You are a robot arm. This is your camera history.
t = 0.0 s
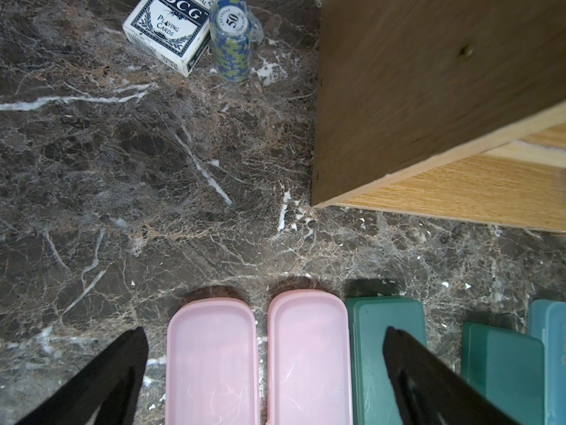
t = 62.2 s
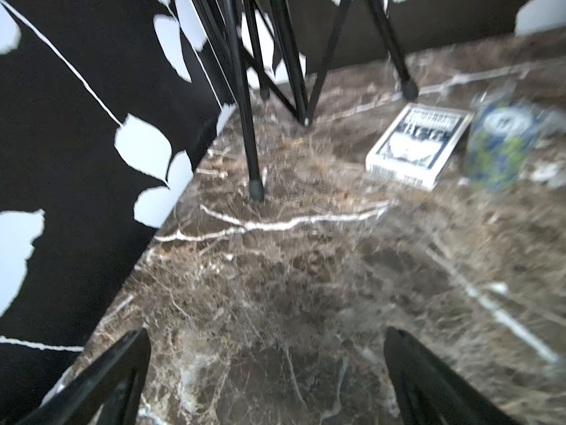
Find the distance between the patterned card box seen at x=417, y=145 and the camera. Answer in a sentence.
Measured from the camera, the patterned card box seen at x=417, y=145 is 247 mm away.
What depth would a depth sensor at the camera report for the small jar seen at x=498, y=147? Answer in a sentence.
Measured from the camera, the small jar seen at x=498, y=147 is 191 mm away.
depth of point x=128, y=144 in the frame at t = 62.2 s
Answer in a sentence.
From the lens, point x=128, y=144 in the frame at t = 62.2 s is about 318 mm away.
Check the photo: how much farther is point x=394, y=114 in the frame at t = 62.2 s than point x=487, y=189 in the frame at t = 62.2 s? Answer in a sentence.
Point x=394, y=114 in the frame at t = 62.2 s is farther from the camera than point x=487, y=189 in the frame at t = 62.2 s by 96 mm.
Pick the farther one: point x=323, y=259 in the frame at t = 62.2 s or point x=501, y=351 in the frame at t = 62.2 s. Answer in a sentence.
Between point x=323, y=259 in the frame at t = 62.2 s and point x=501, y=351 in the frame at t = 62.2 s, the one lying at greater depth is point x=323, y=259 in the frame at t = 62.2 s.
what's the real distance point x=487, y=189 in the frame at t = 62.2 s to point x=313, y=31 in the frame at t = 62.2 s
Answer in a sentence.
The segment joining point x=487, y=189 in the frame at t = 62.2 s and point x=313, y=31 in the frame at t = 62.2 s has a length of 362 mm.
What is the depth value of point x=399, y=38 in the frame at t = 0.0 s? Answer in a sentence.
The picture puts point x=399, y=38 in the frame at t = 0.0 s at a depth of 133 mm.
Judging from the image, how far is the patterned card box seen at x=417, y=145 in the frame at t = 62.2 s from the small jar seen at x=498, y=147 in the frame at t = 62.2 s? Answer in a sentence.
The patterned card box seen at x=417, y=145 in the frame at t = 62.2 s and the small jar seen at x=498, y=147 in the frame at t = 62.2 s sit about 66 mm from each other.
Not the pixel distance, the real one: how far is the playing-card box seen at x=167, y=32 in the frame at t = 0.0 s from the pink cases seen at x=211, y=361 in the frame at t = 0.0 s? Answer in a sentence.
The actual distance between the playing-card box seen at x=167, y=32 in the frame at t = 0.0 s and the pink cases seen at x=211, y=361 in the frame at t = 0.0 s is close to 285 mm.
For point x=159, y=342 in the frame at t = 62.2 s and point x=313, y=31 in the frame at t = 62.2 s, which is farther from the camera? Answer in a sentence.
Between point x=159, y=342 in the frame at t = 62.2 s and point x=313, y=31 in the frame at t = 62.2 s, the object deeper in the scene is point x=313, y=31 in the frame at t = 62.2 s.
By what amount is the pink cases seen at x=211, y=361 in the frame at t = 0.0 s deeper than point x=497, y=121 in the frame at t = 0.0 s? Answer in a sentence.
Measured from the camera, the pink cases seen at x=211, y=361 in the frame at t = 0.0 s sits behind point x=497, y=121 in the frame at t = 0.0 s by 117 mm.
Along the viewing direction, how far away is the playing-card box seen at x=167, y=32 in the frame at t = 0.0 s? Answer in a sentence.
The camera is separated from the playing-card box seen at x=167, y=32 in the frame at t = 0.0 s by 222 mm.
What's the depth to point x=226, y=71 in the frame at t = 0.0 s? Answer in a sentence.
Point x=226, y=71 in the frame at t = 0.0 s sits 237 mm from the camera.
